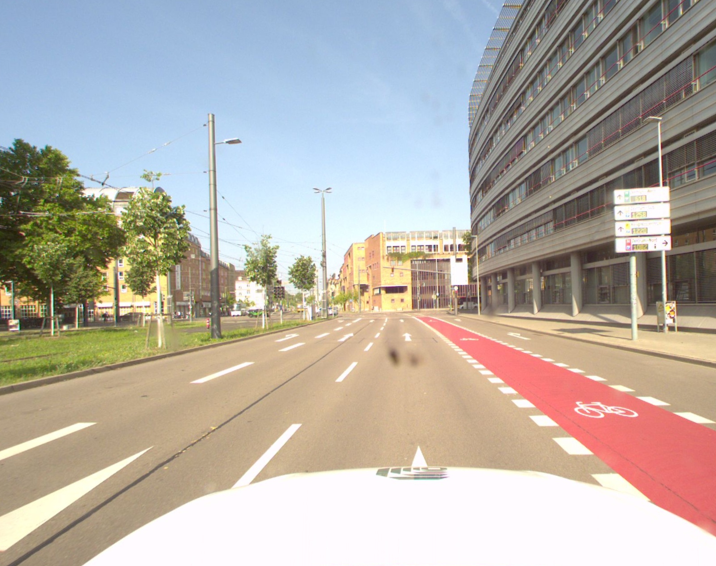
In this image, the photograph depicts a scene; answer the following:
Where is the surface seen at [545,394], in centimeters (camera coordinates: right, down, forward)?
(307, 179, 667)

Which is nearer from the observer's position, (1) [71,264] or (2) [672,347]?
(2) [672,347]

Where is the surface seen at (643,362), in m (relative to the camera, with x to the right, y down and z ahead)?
(7.03, 1.92, 9.86)

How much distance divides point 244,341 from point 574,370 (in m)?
13.8

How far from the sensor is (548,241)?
27668 mm

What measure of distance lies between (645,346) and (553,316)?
16630 mm

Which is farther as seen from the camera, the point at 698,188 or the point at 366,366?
the point at 698,188

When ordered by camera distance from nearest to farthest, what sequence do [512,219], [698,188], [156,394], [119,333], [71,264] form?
[156,394] → [698,188] → [71,264] → [119,333] → [512,219]

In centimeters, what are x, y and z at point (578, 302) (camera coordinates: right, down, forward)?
(1358, 117, 2519)

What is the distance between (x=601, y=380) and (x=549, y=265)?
25273mm

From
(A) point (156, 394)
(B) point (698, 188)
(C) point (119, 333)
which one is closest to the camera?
(A) point (156, 394)

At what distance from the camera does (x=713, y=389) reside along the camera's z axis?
6.63 m

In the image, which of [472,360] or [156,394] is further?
[472,360]

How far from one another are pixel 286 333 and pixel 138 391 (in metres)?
16.0

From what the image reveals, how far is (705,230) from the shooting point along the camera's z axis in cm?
1628

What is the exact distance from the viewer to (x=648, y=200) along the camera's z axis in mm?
14226

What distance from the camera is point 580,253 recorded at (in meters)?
24.8

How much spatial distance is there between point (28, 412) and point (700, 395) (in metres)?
10.2

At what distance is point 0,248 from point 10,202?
4.94 m

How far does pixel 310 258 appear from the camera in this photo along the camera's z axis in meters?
38.4

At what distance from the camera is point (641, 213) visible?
47.8 ft

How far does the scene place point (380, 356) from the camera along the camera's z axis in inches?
497

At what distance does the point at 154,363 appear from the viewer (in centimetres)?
1213
